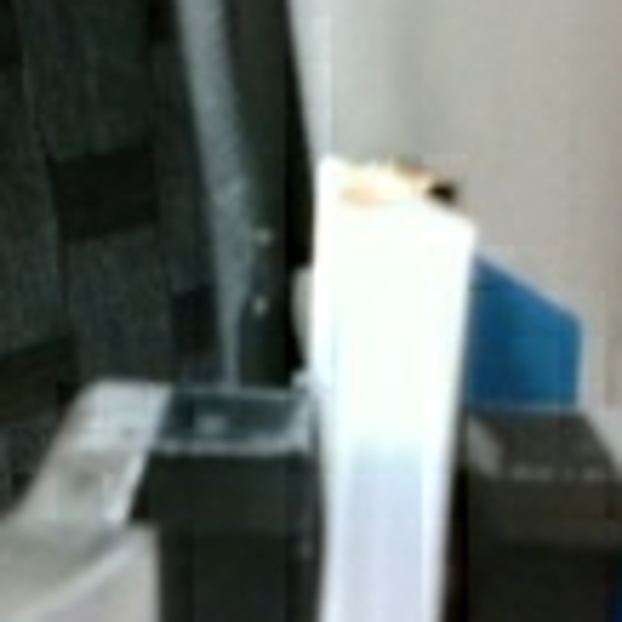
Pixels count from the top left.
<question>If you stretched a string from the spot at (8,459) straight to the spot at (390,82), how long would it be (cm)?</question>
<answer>19.5 cm.</answer>
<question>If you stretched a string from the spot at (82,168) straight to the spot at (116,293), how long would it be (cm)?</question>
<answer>4.6 cm.</answer>
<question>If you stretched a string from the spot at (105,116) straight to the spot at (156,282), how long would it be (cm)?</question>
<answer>6.1 cm.</answer>
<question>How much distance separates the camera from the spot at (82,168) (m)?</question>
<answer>0.285 m.</answer>
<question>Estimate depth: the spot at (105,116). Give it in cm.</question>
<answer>28.3 cm.</answer>
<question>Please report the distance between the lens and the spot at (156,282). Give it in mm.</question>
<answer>314 mm.</answer>
